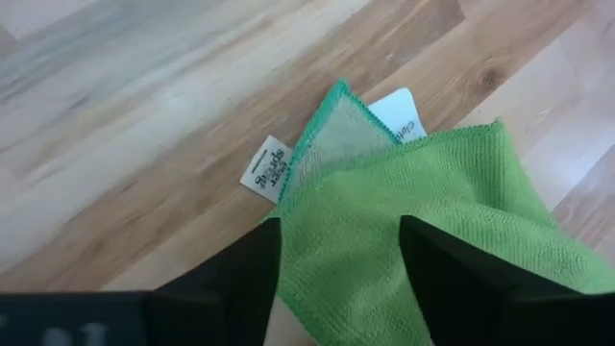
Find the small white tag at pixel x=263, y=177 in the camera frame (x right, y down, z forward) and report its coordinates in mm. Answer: (-20, 1, 134)
